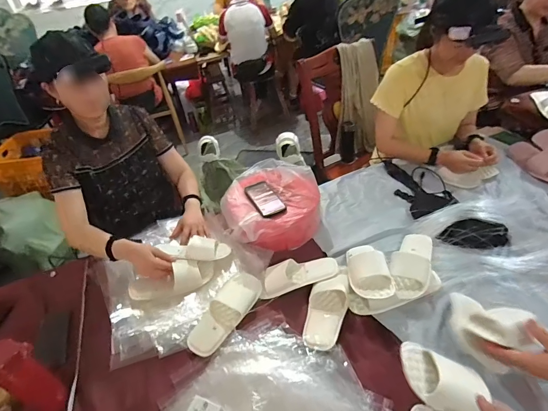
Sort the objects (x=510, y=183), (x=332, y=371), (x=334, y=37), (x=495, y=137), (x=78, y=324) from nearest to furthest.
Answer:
(x=332, y=371), (x=78, y=324), (x=510, y=183), (x=495, y=137), (x=334, y=37)

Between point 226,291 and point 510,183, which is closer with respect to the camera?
point 226,291

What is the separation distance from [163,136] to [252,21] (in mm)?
1292

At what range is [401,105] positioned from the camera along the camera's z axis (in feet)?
3.770

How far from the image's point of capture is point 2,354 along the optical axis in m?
0.628

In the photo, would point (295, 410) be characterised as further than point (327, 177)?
No

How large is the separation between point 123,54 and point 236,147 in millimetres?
942

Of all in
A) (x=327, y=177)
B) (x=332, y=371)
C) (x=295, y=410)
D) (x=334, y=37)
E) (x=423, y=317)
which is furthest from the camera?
(x=334, y=37)

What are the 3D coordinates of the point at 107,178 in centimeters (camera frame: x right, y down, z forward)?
(-53.1, -8.8, 108.5)

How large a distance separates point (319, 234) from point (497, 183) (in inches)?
23.15

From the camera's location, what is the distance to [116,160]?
3.612 ft

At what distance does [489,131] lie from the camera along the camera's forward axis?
127.6cm

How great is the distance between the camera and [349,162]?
167.5 centimetres

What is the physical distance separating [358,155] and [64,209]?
125.6cm

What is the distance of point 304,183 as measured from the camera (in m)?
1.011

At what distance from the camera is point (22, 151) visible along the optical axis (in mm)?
2235

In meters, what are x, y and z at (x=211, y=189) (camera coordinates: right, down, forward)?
(-0.288, -0.075, 1.569)

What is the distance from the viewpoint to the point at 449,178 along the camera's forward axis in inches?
43.49

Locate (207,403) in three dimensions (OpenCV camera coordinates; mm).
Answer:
(-131, 391, 670)

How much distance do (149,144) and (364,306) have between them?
2.849 ft

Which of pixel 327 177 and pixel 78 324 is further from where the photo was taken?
pixel 327 177

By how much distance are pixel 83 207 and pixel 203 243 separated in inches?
15.42

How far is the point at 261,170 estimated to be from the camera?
1.097m
